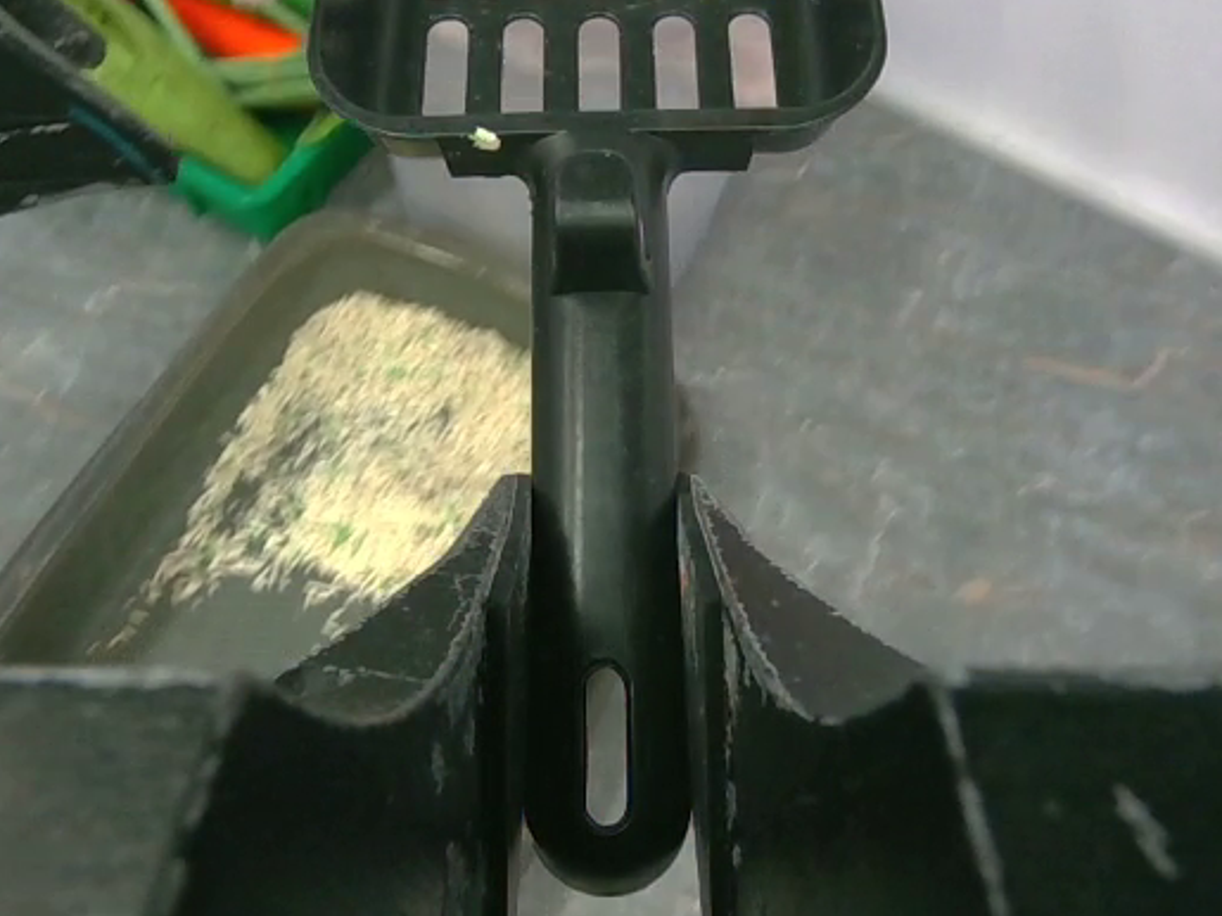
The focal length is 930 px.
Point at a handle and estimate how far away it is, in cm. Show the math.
Pixel: (606, 603)
Endpoints: (607, 136), (607, 893)
Size in the image = 893 − 136 = 757 px
True size ≈ 10.9 cm
Distance from the camera = focal length × true size ÷ size in the image = 930 × 10.9 ÷ 757 = 13.4 cm
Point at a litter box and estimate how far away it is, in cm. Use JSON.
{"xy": [51, 611], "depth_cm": 41.1}
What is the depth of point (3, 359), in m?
0.53
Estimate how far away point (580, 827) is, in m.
0.12
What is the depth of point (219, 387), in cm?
50.3
